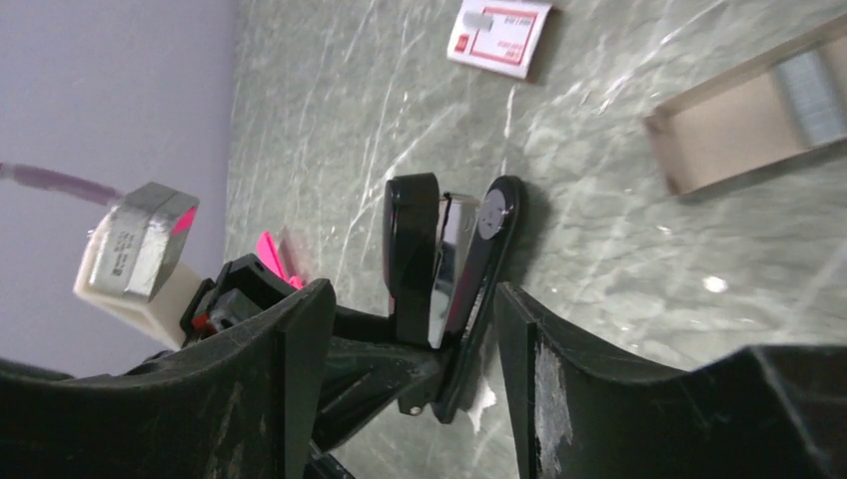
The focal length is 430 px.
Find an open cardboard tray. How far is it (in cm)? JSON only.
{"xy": [718, 140], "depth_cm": 17.7}
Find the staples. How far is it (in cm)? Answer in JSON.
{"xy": [811, 95], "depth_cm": 15.6}
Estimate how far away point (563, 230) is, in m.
0.229
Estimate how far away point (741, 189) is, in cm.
17.1
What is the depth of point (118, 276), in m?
0.172
